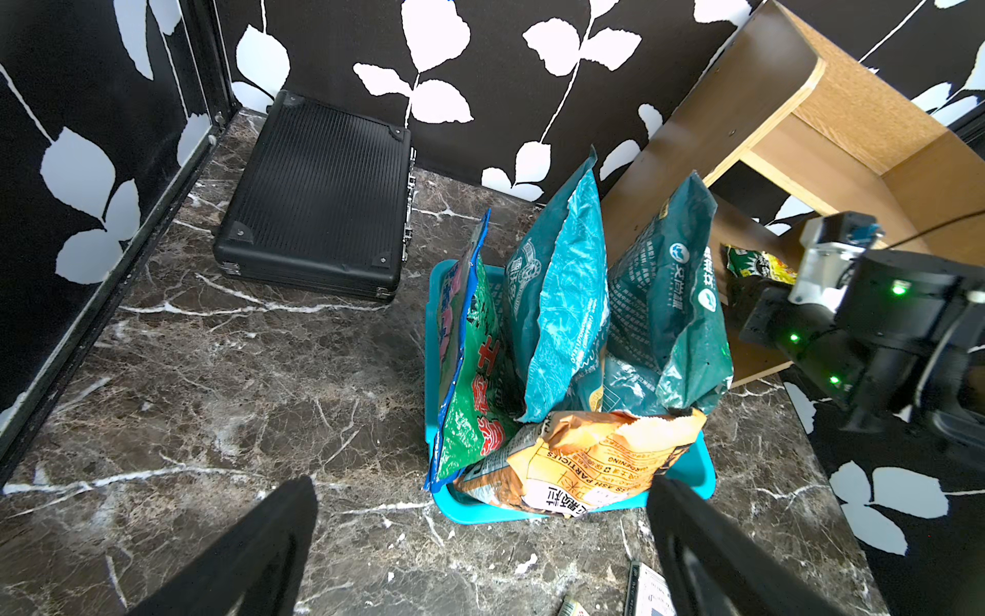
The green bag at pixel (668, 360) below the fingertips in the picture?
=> no
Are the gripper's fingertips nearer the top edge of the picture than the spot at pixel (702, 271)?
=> no
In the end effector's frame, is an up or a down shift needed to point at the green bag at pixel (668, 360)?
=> down
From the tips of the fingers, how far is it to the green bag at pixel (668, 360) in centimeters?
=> 21.3 centimetres
